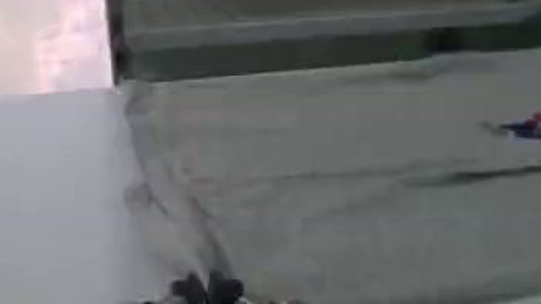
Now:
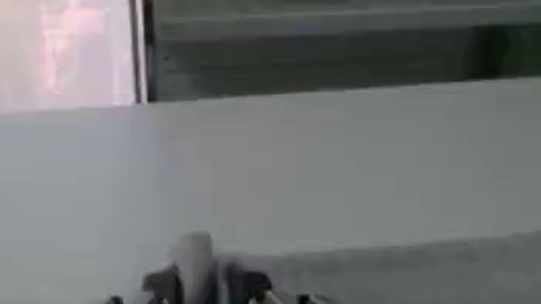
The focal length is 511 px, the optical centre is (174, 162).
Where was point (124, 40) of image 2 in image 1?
[105, 56]
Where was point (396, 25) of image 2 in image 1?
[344, 31]
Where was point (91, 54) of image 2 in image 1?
[75, 70]
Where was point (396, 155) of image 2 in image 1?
[285, 111]
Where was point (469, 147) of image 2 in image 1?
[343, 105]
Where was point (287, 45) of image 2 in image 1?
[255, 55]
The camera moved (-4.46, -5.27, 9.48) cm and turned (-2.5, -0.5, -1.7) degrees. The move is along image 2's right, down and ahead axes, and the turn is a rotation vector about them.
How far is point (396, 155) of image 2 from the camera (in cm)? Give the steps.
In image 1: (285, 111)
Lens distortion: small
Without the rotation = (285, 111) rotated by (2.5, 0.5, 1.7) degrees = (292, 92)
Parallax in x = 292 - 396 = -104 px
Pixels from centre = 292 - 174 = 118 px
Depth = (focal length · move right - pixels from centre · move ahead) / parallax = (511 · (-4.46) - 118 · 9.48) / (-104) = (-2279.06 - 1118.64) / (-104) = -3397.7 / (-104) = 32.7 cm
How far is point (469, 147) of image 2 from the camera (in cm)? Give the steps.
In image 1: (343, 105)
Lens distortion: small
Without the rotation = (343, 105) rotated by (2.5, 0.5, 1.7) degrees = (351, 87)
Parallax in x = 351 - 469 = -118 px
Pixels from centre = 351 - 174 = 177 px
Depth = (focal length · move right - pixels from centre · move ahead) / parallax = (511 · (-4.46) - 177 · 9.48) / (-118) = (-2279.06 - 1677.96) / (-118) = -3957.02 / (-118) = 33.5 cm
